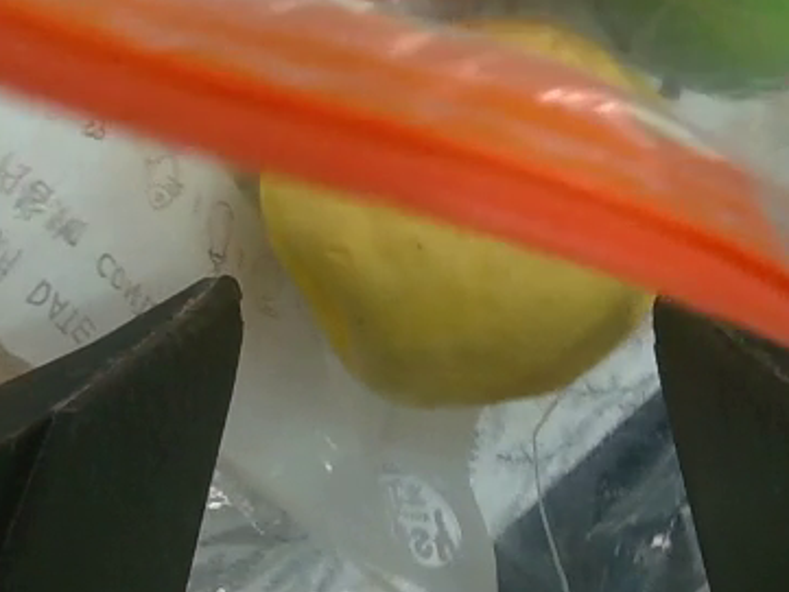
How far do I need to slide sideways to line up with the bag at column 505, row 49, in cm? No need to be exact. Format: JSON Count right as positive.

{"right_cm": 1}

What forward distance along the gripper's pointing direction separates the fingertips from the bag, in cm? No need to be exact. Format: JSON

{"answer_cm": 4}

